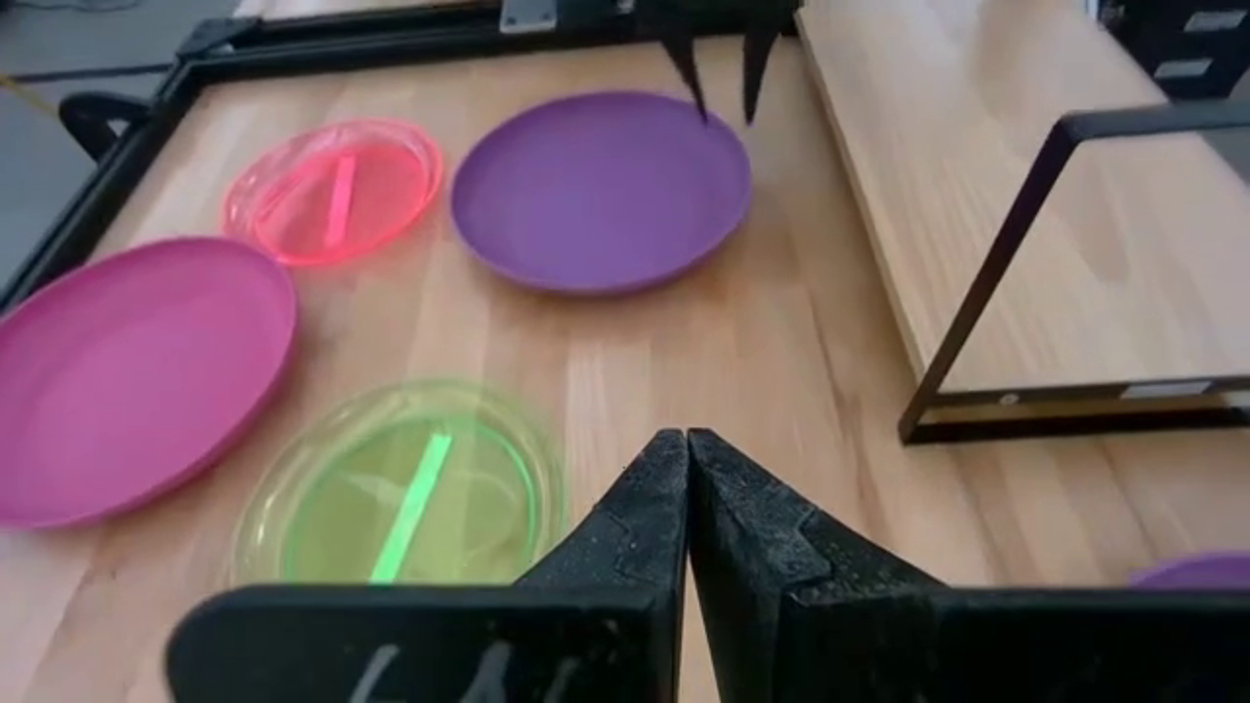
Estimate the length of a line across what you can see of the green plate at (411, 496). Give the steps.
Actual size ≈ 15.7 cm
Edge pixels: (262, 482), (561, 482)
Apparent size = 561 - 262 = 299 px
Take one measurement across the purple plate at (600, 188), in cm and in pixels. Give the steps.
Actual size ≈ 19.4 cm
Edge pixels: (454, 193), (749, 193)
Apparent size = 749 - 454 = 295 px
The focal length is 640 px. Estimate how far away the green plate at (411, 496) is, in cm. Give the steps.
Distance from the camera = focal length × actual size / apparent size = 640 × 15.7 / 299 = 33.6 cm
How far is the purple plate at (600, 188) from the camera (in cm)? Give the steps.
Distance from the camera = focal length × actual size / apparent size = 640 × 19.4 / 295 = 42.1 cm
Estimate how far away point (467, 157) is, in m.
0.435
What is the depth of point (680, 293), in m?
0.379
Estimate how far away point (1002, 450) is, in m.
0.301
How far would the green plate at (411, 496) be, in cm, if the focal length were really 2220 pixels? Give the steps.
Distance from the camera = focal length × actual size / apparent size = 2220 × 15.7 / 299 = 116.6 cm
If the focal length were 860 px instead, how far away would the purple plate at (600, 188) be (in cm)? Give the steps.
Distance from the camera = focal length × actual size / apparent size = 860 × 19.4 / 295 = 56.6 cm
